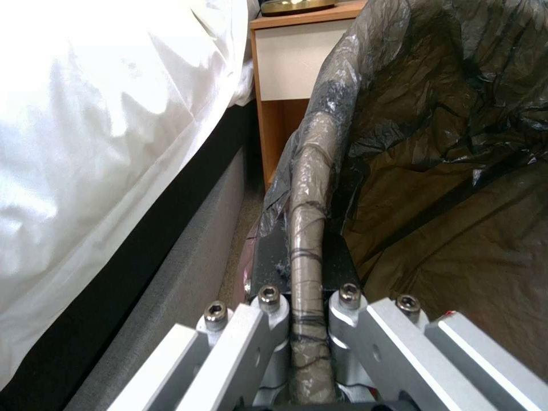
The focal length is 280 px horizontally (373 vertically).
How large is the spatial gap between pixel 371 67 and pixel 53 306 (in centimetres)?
31.1

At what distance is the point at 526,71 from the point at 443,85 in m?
0.041

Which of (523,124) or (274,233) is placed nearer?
(274,233)

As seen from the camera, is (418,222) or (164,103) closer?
(418,222)

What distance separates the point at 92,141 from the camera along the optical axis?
10.97 inches

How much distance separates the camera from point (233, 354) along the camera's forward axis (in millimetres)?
78

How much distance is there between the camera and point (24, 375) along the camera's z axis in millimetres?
269

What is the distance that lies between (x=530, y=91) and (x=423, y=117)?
2.24 inches

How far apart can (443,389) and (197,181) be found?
1.787 ft

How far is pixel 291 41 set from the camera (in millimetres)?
728

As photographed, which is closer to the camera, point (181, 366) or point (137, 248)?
point (181, 366)

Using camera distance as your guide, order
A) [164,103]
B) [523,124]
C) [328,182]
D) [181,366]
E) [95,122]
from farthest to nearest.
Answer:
1. [164,103]
2. [95,122]
3. [523,124]
4. [328,182]
5. [181,366]

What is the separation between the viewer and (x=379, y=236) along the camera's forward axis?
22.0 centimetres

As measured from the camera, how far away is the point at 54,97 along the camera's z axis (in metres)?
0.245

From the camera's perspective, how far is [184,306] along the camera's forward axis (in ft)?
1.689

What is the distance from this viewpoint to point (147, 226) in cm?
42.0

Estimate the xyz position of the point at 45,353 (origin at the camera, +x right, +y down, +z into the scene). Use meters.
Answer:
(-0.237, 0.114, 0.285)

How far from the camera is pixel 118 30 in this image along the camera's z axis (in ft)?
1.043

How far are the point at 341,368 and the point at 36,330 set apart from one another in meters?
0.285

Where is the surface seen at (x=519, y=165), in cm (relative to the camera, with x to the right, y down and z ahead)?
(17.2, -2.2, 19.0)

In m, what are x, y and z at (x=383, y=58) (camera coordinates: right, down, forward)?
(0.059, -0.060, 0.146)

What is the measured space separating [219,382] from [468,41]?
182 mm

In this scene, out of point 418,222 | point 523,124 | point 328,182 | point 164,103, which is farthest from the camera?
point 164,103
